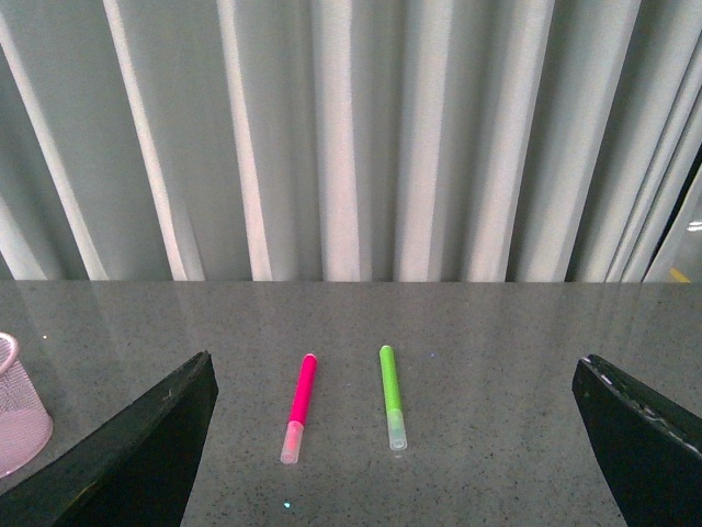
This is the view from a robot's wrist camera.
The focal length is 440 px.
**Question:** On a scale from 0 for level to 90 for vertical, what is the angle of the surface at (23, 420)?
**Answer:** 85 deg

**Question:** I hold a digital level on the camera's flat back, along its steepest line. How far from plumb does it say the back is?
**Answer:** 28 deg

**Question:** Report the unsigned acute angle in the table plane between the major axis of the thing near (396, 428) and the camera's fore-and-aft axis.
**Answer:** 1 deg

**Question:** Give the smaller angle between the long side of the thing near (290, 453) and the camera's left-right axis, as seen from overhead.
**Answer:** 86 deg

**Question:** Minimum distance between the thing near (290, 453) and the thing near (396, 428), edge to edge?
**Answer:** 7.2 cm

